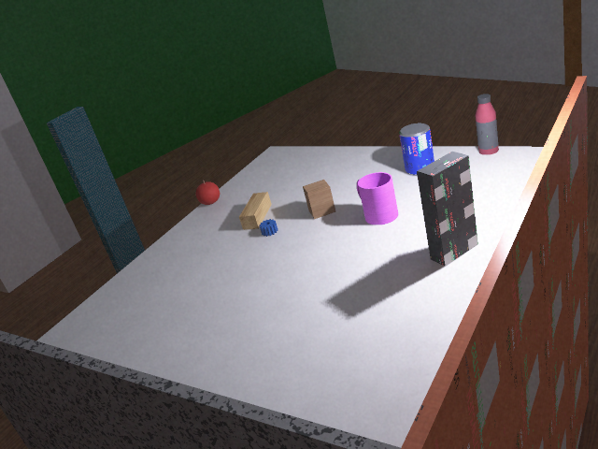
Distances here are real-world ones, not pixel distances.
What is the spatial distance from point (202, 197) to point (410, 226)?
58.7cm

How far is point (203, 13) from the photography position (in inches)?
179.82

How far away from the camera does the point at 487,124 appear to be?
144.4cm

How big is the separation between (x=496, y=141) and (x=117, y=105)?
3.420m

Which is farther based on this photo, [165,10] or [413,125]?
[165,10]

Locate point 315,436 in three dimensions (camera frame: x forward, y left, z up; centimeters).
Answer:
(67.2, -1.8, -23.7)

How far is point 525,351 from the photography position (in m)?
0.987

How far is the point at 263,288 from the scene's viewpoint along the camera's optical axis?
121.3 cm

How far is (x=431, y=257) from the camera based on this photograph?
1156mm

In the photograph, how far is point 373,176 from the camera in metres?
1.339

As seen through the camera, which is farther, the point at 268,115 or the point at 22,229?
the point at 268,115

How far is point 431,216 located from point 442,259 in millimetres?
91

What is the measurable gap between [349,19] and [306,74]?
1.957 feet

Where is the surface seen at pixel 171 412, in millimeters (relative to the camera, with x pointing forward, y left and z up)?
(817, 174, -256)

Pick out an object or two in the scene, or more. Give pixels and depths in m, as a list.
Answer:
- gear (268, 227): 1.383 m
- mug (377, 198): 1.286 m

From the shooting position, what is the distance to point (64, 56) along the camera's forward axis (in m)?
4.002

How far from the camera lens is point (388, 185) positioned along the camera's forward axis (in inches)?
50.42

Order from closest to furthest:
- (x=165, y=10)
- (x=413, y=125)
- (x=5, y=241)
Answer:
(x=413, y=125)
(x=5, y=241)
(x=165, y=10)
